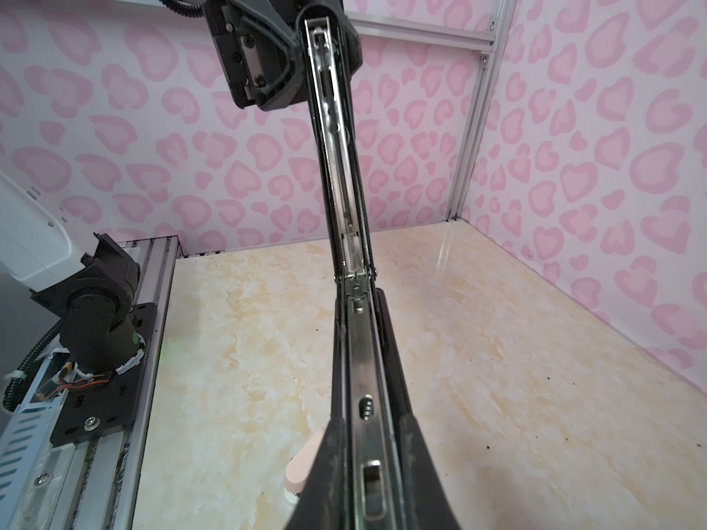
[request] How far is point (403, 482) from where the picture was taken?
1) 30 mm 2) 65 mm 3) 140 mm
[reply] 2
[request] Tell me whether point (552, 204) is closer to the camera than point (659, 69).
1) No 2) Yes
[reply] 1
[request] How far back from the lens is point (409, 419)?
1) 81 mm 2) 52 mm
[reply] 1
